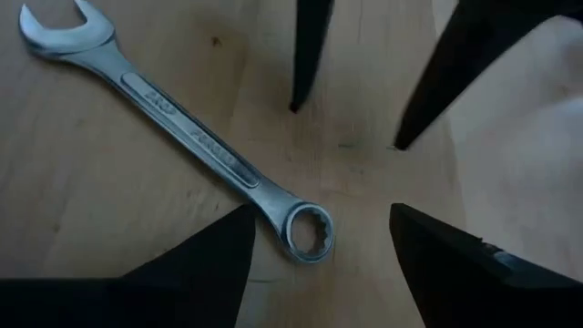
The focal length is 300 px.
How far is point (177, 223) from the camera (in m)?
0.100
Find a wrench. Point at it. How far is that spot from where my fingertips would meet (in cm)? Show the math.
Where the fingertips would meet: at (320, 218), depth ≈ 11.0 cm
Wrench: at (182, 137), depth ≈ 10.7 cm
Ahead = object depth - fingertip depth = 10.7 - 11.0 = -0.3 cm
Right of the fingertips ≈ -5.0 cm
Down from the fingertips ≈ -3.0 cm
Straight-line distance = sqrt(ahead^2 + right^2 + down^2) = sqrt((-0.3)^2 + (-5.0)^2 + (-3.0)^2) = 5.8 cm
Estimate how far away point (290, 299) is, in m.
0.105
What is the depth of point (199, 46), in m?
0.128
